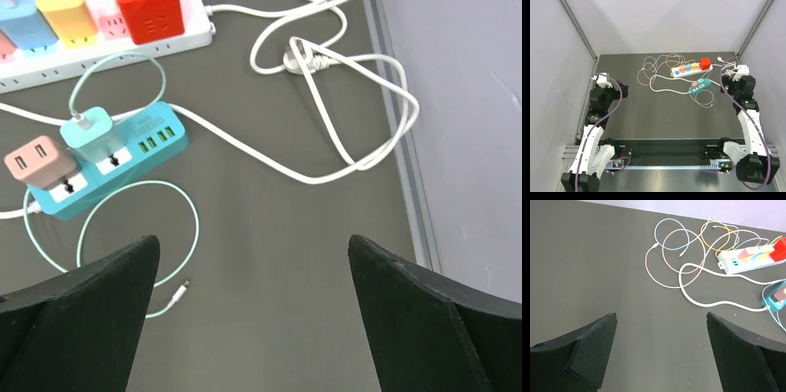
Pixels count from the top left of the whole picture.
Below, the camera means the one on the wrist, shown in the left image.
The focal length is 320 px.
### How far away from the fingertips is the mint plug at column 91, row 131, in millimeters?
213 mm.

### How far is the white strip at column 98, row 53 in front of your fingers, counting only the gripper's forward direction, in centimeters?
26.7 cm.

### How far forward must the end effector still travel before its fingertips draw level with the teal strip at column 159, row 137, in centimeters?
18.2 cm.

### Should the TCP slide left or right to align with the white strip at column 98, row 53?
Left.

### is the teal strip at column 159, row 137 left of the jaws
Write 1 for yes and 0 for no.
1

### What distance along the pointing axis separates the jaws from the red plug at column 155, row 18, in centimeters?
27.5 cm.

